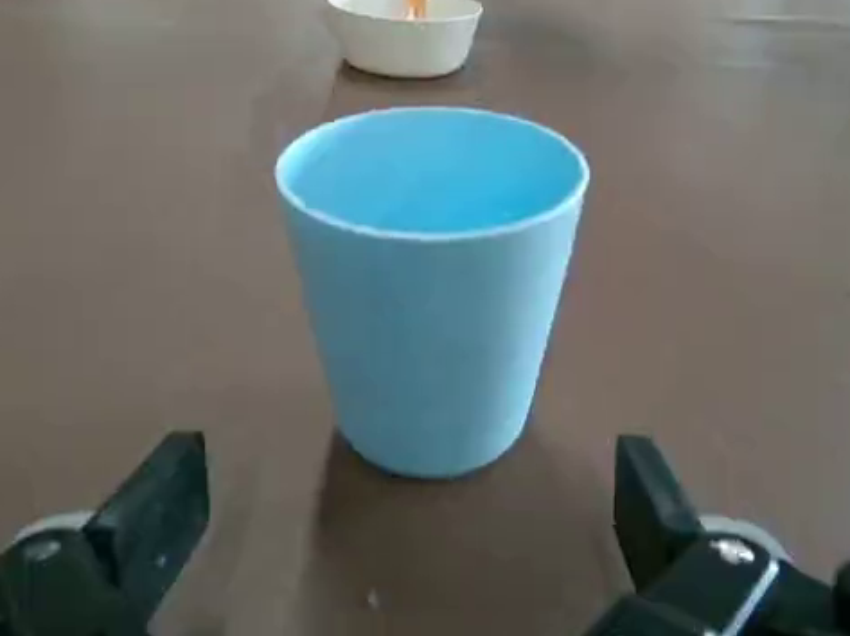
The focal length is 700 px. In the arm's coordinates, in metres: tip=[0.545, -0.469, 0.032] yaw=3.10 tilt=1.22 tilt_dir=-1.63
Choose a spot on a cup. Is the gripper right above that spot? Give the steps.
Cup: pixel (433, 281)
Spot straight below the gripper: (410, 550)
Offset right in the picture ≈ 0.003 m
Offset up in the picture ≈ 0.008 m
Picture right, in the arm's axes = (cos(yaw), sin(yaw)) = (cos(3.10), sin(3.10)) = (-0.999, 0.042)
Picture up, in the arm's axes = (-sin(yaw), cos(yaw)) = (-0.042, -0.999)
Move = offset right × picture right + offset up × picture up = 0.003 × (-0.999, 0.042) + 0.008 × (-0.042, -0.999) = (-0.003, -0.008) m
Target = tip + move = (0.545, -0.469) + (-0.003, -0.008) = (0.542, -0.477) m
Distance to move = √((-0.003)² + (-0.008)²) = 0.009 m
Lined up (within 0.02 m)? 0.009 < 0.02, so yes
